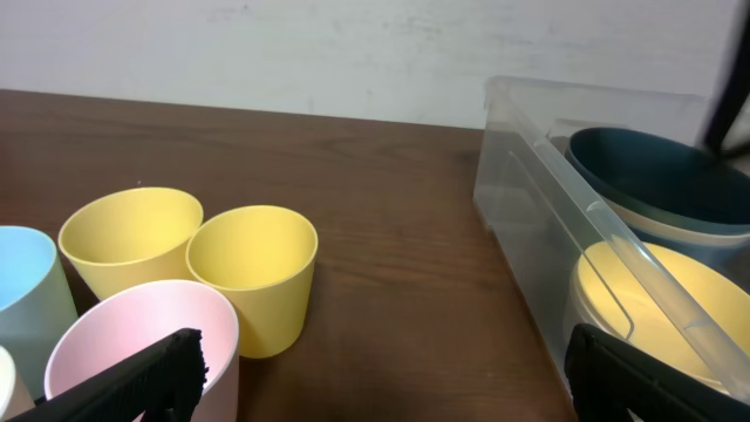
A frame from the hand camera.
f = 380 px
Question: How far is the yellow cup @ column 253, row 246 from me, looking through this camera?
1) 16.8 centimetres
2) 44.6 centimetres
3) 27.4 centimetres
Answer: 3)

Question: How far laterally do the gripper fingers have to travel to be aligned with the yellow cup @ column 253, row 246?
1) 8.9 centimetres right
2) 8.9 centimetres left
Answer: 2)

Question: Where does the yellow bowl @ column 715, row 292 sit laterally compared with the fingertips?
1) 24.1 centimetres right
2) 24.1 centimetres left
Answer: 1)

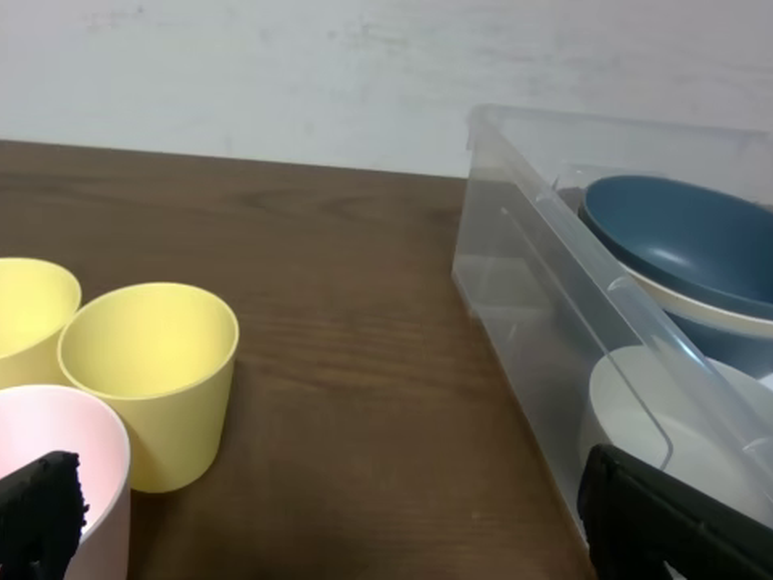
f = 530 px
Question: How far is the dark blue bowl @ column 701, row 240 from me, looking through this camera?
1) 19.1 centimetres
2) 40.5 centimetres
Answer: 2)

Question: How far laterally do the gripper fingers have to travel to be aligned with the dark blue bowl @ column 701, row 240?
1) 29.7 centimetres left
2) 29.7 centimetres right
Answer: 2)

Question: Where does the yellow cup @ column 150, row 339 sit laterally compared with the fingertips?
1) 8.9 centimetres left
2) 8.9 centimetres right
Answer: 1)

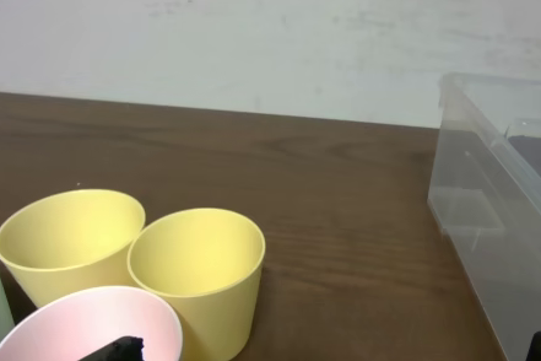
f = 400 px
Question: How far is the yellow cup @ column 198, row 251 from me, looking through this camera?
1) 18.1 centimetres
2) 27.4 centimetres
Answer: 2)

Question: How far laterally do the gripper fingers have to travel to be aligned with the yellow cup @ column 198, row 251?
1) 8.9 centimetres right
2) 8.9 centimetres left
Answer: 2)

